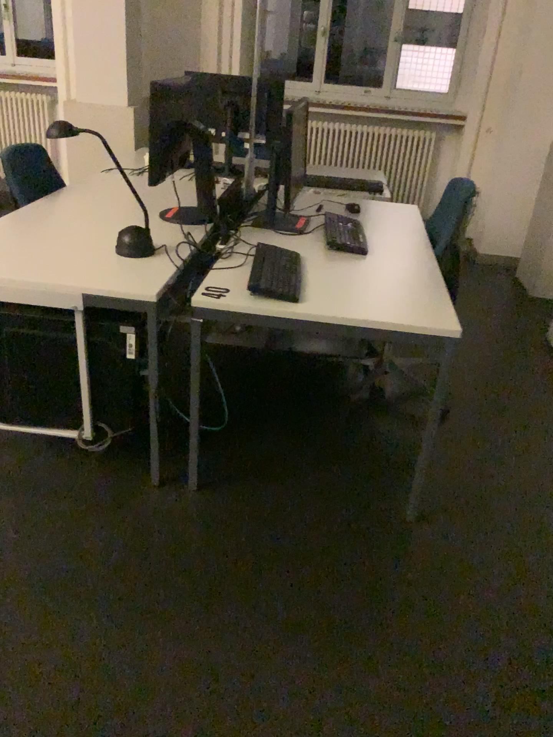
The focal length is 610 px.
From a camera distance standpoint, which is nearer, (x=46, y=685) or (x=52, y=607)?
(x=46, y=685)

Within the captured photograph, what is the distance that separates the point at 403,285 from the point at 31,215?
60.6 inches

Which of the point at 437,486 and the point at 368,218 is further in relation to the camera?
the point at 368,218

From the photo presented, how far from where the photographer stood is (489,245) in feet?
15.9

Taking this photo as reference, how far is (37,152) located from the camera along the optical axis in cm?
271

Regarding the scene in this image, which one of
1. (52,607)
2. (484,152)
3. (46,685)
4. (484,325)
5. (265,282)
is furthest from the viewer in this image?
(484,152)

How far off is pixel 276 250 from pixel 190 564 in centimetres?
111

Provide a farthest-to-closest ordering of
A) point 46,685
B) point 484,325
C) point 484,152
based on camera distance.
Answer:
point 484,152, point 484,325, point 46,685

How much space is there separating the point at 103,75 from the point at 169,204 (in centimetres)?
171

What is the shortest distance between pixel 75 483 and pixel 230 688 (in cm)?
94

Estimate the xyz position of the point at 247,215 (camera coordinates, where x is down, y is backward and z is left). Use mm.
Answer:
(-647, -2734, 124)

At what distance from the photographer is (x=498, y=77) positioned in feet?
14.5

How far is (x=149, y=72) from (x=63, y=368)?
3445mm

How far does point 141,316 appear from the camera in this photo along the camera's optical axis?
75.5 inches

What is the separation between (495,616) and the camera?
177cm

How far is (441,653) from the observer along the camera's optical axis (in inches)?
64.8

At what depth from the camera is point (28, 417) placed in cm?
213

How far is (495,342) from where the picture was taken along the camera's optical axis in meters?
3.54

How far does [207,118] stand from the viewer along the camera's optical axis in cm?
341

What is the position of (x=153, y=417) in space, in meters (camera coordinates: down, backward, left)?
(0.19, -2.04, 0.41)

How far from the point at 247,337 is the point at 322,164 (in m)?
2.09

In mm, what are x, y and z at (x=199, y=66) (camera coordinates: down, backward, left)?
(-2281, -4738, 594)

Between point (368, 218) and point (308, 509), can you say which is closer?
point (308, 509)
